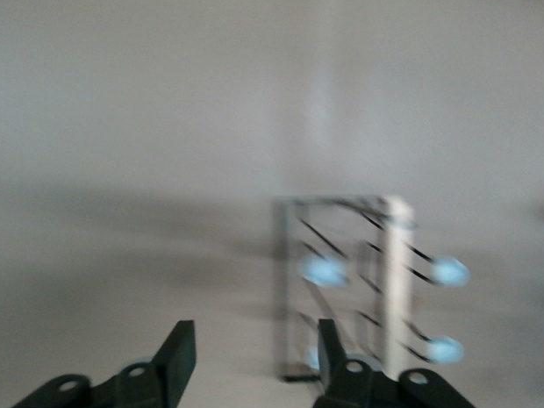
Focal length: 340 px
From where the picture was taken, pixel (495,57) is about 40 cm away.
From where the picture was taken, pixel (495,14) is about 40 cm away.
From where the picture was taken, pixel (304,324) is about 42 cm away.
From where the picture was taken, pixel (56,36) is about 36 cm away.
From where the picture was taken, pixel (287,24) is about 38 cm away.
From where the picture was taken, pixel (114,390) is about 11 cm away.
